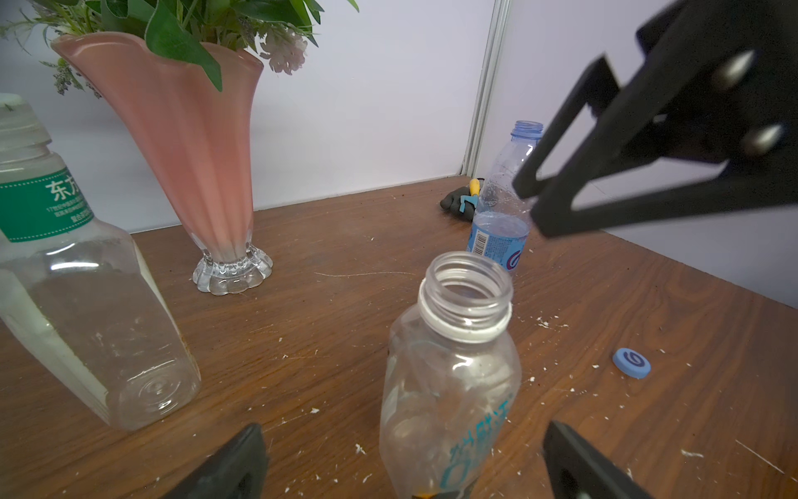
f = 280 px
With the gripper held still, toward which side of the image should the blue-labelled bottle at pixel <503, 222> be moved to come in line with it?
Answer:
left
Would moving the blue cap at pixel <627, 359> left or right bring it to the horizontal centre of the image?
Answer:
left
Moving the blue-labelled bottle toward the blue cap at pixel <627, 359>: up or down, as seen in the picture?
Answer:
down
